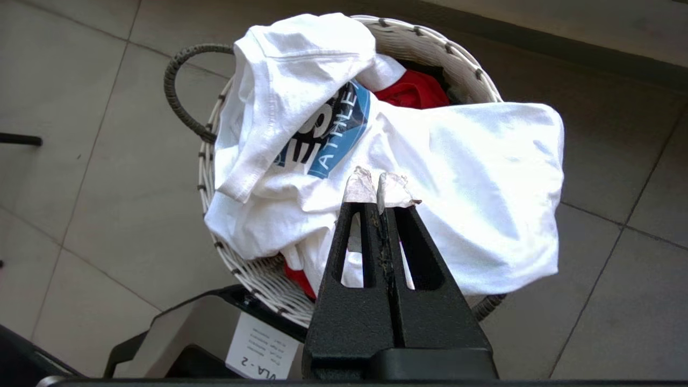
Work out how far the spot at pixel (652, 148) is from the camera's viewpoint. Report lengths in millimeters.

573mm

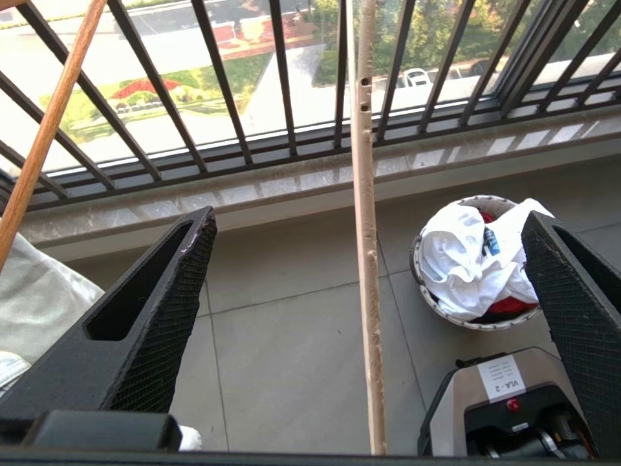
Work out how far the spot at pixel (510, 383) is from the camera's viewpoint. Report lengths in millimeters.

1029mm

